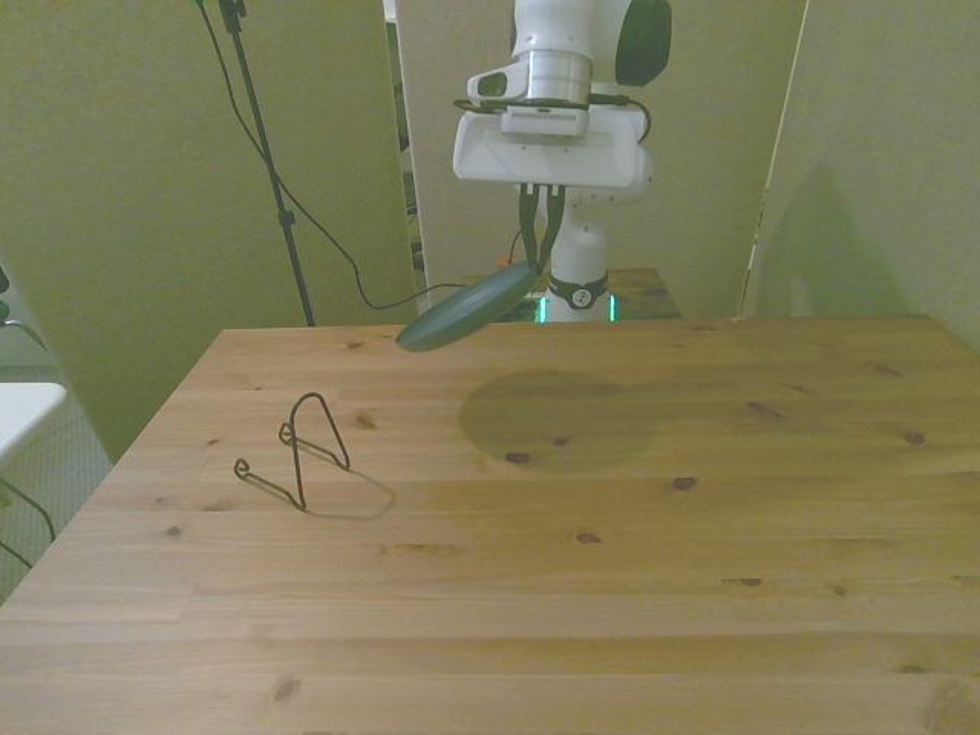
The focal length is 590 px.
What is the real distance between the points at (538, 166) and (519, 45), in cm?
12.0
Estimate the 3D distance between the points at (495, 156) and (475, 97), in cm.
6.3
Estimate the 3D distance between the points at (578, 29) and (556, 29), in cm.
2.3
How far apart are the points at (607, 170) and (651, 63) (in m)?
0.151
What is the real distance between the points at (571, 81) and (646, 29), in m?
0.126
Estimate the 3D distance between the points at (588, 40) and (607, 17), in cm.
7.4
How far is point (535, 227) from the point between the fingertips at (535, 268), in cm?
4.7
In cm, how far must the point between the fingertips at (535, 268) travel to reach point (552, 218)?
6.0
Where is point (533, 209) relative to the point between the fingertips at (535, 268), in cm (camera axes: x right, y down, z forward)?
-0.4, -6.2, -2.4
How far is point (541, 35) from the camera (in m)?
0.593
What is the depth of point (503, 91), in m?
0.614
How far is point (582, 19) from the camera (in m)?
0.593
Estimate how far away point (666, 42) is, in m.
0.661
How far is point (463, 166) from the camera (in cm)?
65.0
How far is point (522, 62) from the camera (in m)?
0.605
